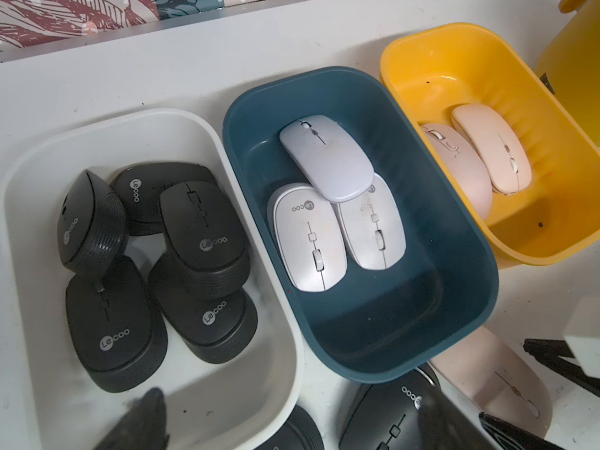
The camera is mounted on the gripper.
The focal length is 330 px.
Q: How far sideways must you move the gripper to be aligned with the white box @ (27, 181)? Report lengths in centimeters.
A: Estimate: 20cm left.
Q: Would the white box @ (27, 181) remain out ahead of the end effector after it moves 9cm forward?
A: yes
